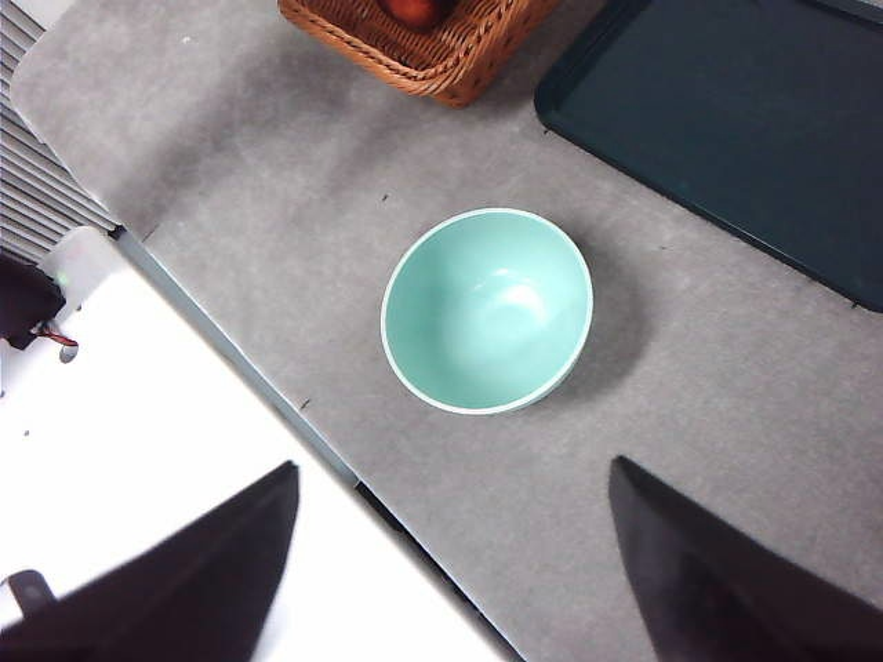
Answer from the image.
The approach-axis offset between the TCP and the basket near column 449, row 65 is 31.8 cm.
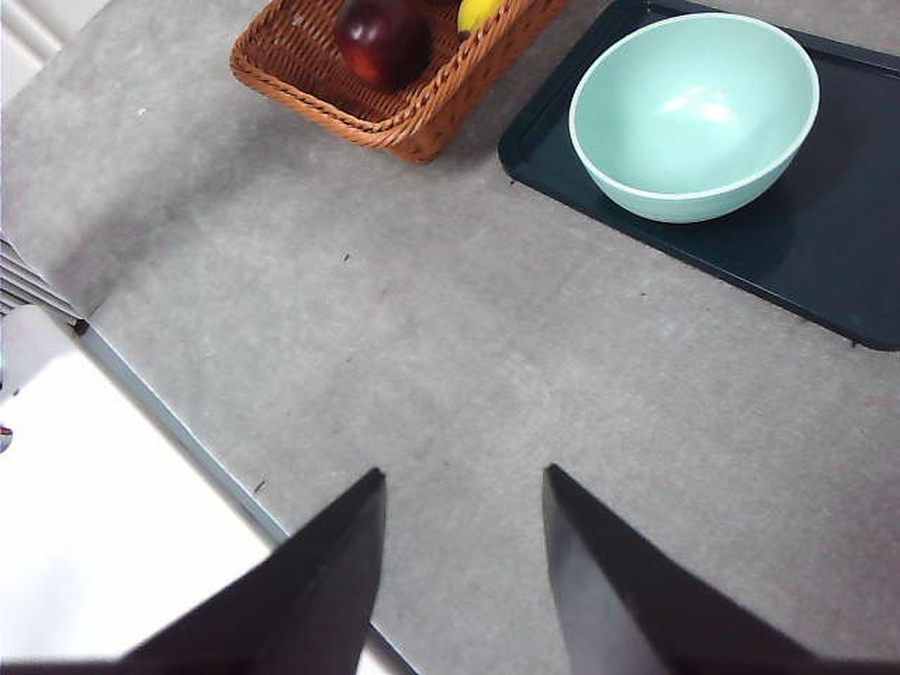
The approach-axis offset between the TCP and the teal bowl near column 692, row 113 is 30.4 cm.
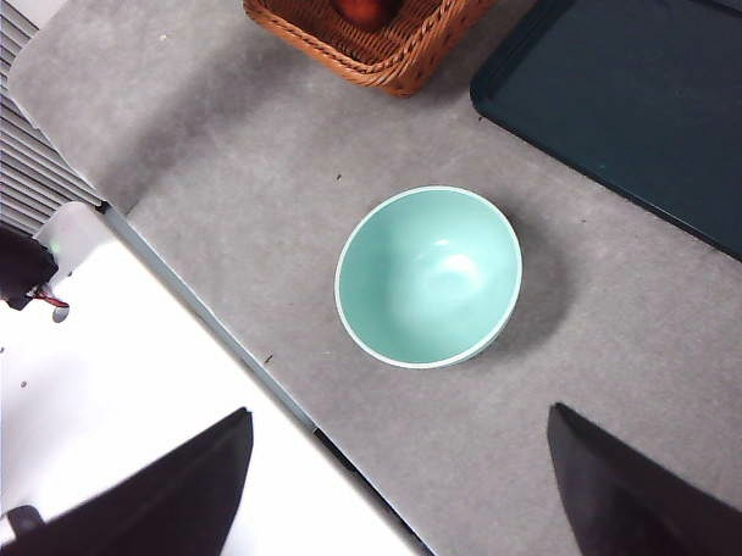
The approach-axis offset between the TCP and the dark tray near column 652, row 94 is 30.5 cm.
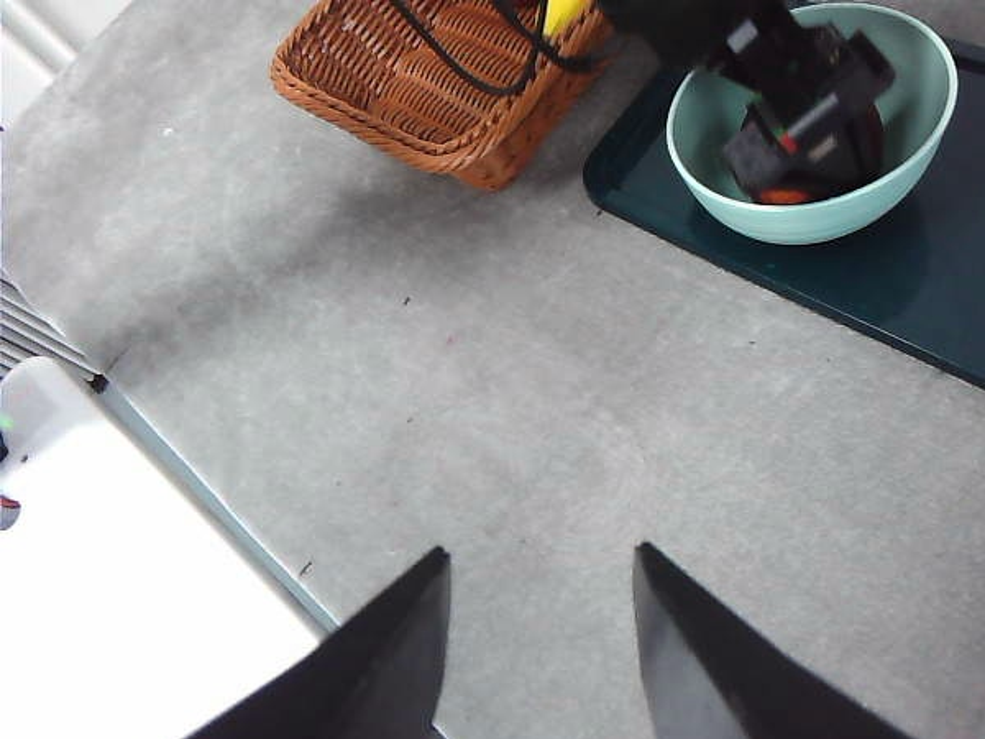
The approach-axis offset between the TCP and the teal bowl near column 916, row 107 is 25.0 cm.
